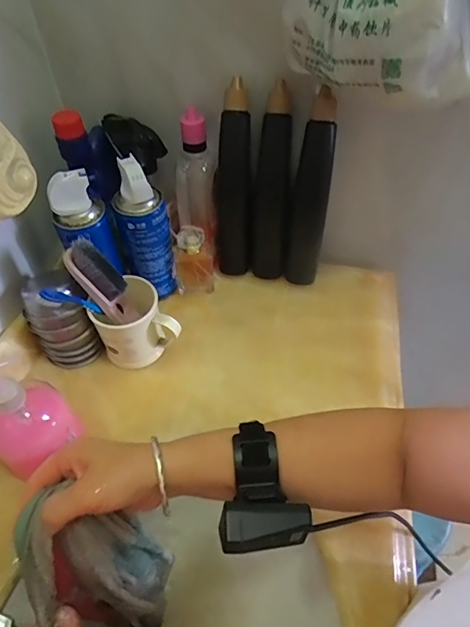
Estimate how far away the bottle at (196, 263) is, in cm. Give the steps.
Edge pixels: (191, 225), (194, 292)
True span: about 9.5 cm
Apparent span = sqrt((194 - 191)^2 + (292 - 225)^2) = 67 px
Focal length: about 450 px
Distance = focal length * true span / apparent span = 450 * 9.5 / 67 = 63.8 cm
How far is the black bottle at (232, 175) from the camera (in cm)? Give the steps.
Edge pixels: (234, 76), (234, 276)
True span: about 27.3 cm
Apparent span = 276 - 76 = 200 px
Distance = focal length * true span / apparent span = 450 * 27.3 / 200 = 61.4 cm
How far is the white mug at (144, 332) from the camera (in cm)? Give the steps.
Edge pixels: (124, 278), (169, 342)
True span: about 10.1 cm
Apparent span = sqrt((169 - 124)^2 + (342 - 278)^2) = 78 px
Distance = focal length * true span / apparent span = 450 * 10.1 / 78 = 58.3 cm
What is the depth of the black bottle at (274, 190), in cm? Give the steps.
Edge pixels: (279, 78), (266, 279)
True span: about 27.4 cm
Apparent span = sqrt((279 - 266)^2 + (279 - 78)^2) = 201 px
Distance = focal length * true span / apparent span = 450 * 27.4 / 201 = 61.3 cm
